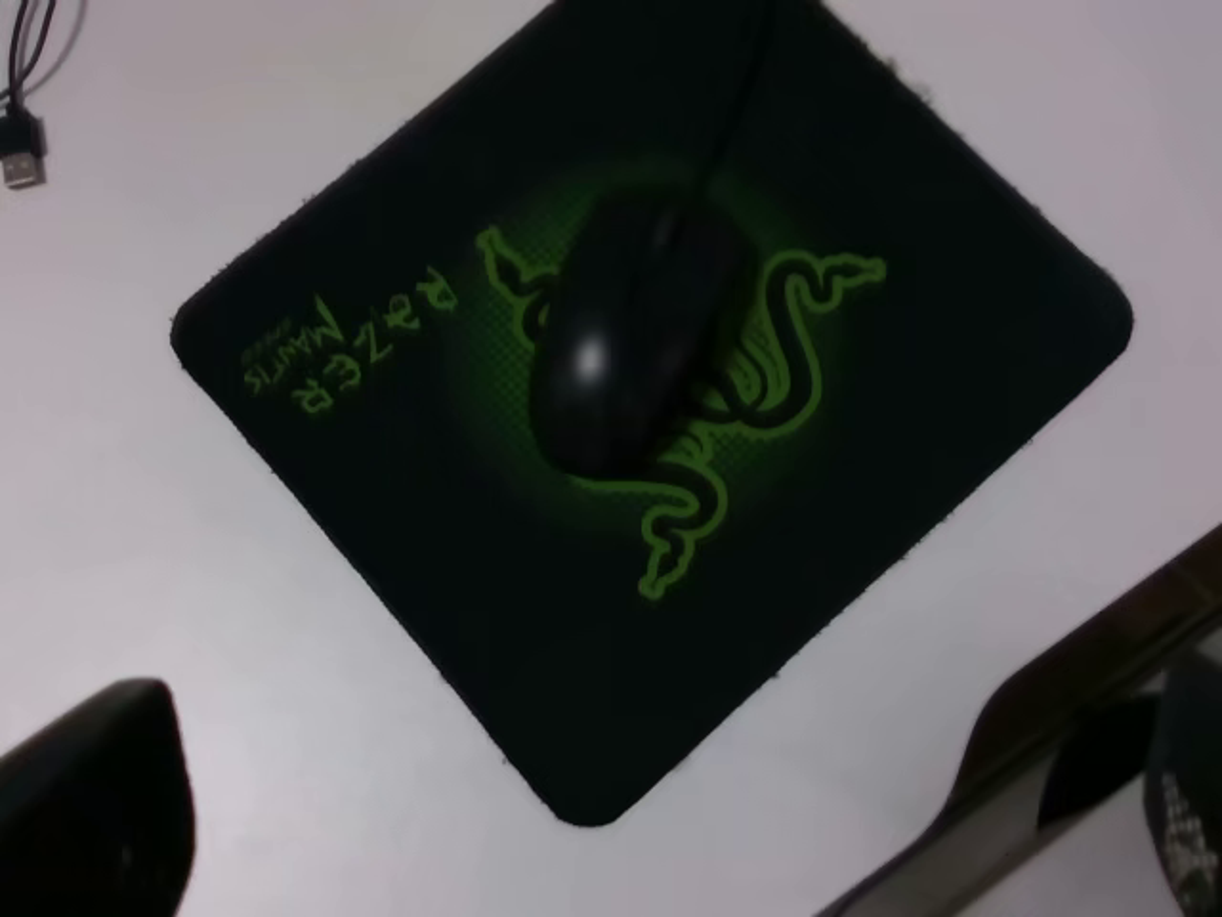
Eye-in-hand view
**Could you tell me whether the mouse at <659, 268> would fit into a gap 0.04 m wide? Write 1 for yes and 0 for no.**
0

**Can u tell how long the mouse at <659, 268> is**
0.110 m

